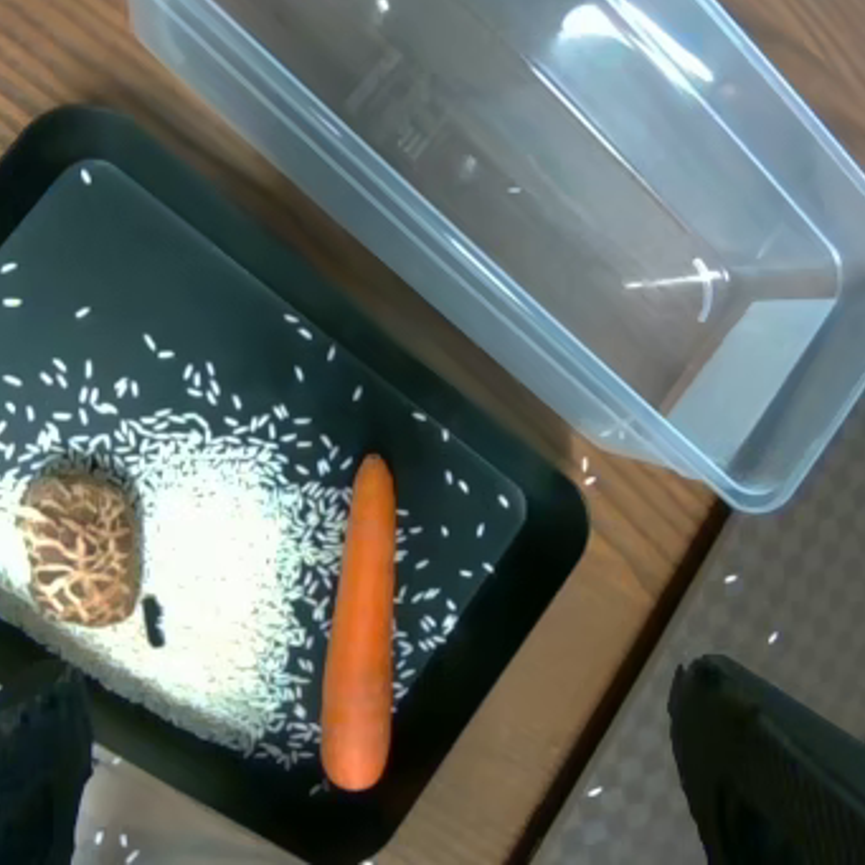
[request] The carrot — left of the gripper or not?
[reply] Yes
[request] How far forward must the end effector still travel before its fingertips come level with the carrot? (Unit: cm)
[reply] 18.7 centimetres
